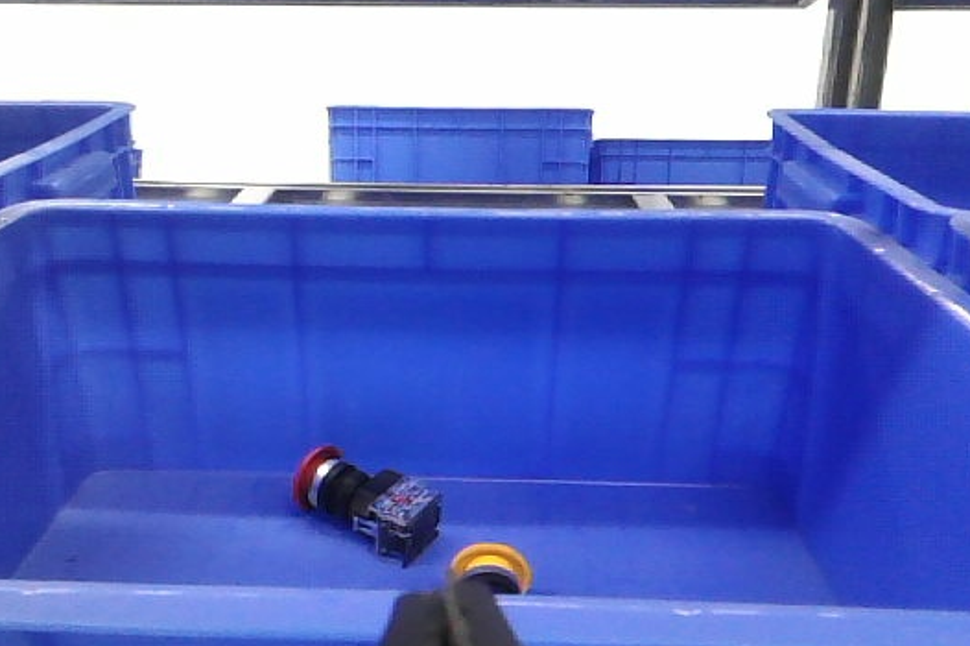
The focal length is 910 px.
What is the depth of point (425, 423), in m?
0.514
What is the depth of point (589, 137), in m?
1.454
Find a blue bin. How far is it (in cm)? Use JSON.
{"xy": [734, 423], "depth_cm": 50.5}
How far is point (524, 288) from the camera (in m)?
0.476
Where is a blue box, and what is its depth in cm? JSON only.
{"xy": [496, 146], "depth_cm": 146.5}
